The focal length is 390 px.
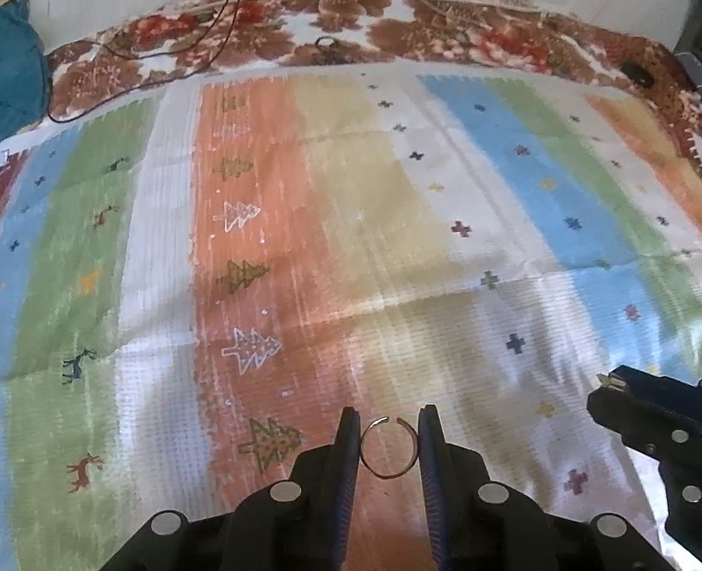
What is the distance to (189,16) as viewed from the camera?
61.4 cm

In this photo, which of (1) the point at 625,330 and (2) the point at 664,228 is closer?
(1) the point at 625,330

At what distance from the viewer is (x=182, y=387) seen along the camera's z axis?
0.808 ft

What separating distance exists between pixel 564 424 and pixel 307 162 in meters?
0.34

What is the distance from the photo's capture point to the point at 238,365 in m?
0.26

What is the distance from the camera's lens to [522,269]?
0.32 meters

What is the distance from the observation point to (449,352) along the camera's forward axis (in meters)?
0.27

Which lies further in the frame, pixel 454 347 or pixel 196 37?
pixel 196 37

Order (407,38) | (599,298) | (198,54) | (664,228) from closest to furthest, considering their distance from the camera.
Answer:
(599,298) < (664,228) < (198,54) < (407,38)

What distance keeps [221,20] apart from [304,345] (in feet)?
2.30

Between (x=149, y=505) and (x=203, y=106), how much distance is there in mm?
451

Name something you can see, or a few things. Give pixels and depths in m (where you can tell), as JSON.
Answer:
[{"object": "thin open silver ring", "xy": [389, 448]}, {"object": "striped bedspread", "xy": [318, 224], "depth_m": 0.339}]

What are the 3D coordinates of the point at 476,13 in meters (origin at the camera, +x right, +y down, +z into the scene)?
(0.249, -0.601, 0.666)

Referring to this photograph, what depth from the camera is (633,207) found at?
0.41m

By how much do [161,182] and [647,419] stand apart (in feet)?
1.41

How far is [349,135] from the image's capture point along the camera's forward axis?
42.1 centimetres

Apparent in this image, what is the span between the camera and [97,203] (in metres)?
0.35

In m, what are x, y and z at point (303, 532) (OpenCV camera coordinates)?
(-0.010, 0.048, 0.065)
